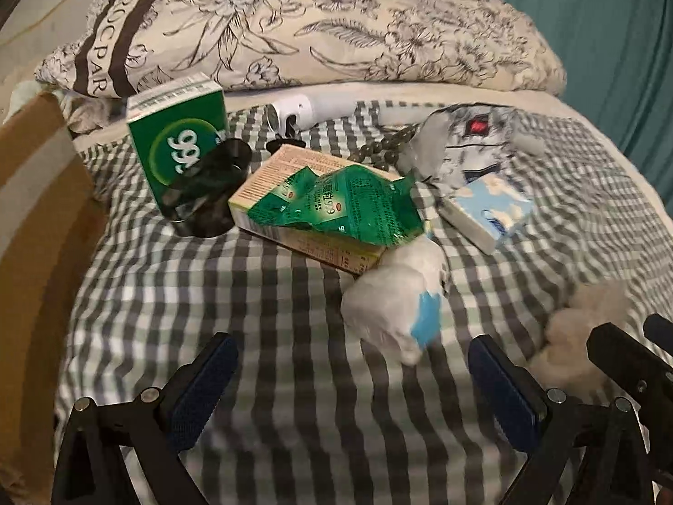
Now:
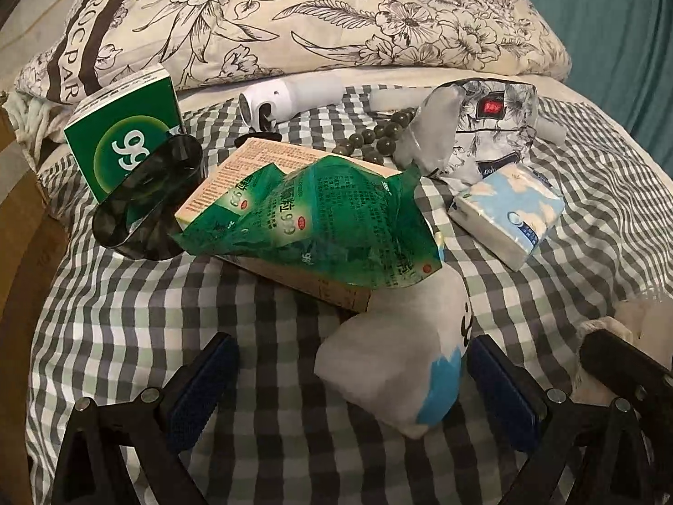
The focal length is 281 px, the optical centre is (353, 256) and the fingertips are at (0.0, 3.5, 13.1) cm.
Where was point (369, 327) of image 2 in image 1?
[380, 276]
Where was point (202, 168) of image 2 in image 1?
[249, 166]
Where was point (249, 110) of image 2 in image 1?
[276, 120]
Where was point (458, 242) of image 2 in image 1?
[444, 232]
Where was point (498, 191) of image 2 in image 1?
[477, 194]
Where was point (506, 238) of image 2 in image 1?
[479, 229]
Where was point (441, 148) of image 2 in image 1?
[434, 160]
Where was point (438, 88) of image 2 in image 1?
[433, 114]
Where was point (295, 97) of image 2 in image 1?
[315, 109]
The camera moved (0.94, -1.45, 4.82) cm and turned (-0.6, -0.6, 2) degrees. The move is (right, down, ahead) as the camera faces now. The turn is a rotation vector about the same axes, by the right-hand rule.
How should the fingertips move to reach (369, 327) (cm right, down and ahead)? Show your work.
Match in image 1: (380, 276)
Lens distortion: small
Without the rotation = (380, 276) rotated by (0.6, 0.6, -2) degrees = (384, 272)
Shift in y = 272 - 327 = -55 px
Pixels from centre = 272 - 256 = 16 px
Depth = (focal length * move down - pixels from centre * move ahead) / shift = (281 * (-1.45) - 16 * 4.82) / (-55) = (-407.45 - 77.12) / (-55) = -484.57 / (-55) = 8.8 cm
Right of the camera = (x - centre x) * depth / focal length = (369 - 353) * 8.8 / 281 = 0.5 cm
Down from the camera = (y - centre y) * depth / focal length = (327 - 256) * 8.8 / 281 = 2.2 cm
Offset = (right, down, depth) - fingertips = (0.5, 2.2, 8.8) - (0.0, 3.5, 13.1) = (0.5, -1.3, -4.3) cm
Would the fingertips close on that exact spot? no
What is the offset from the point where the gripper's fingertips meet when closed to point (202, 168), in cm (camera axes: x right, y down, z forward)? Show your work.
Match in image 1: (249, 166)
Lens distortion: too large to triangulate
Depth ~ 13.4 cm
Right of the camera ~ -8.3 cm
Down from the camera ~ -4.8 cm
Offset = (right, down, depth) - fingertips = (-8.3, -4.8, 13.4) - (0.0, 3.5, 13.1) = (-8.3, -8.3, 0.3) cm
Would the fingertips close on that exact spot? no
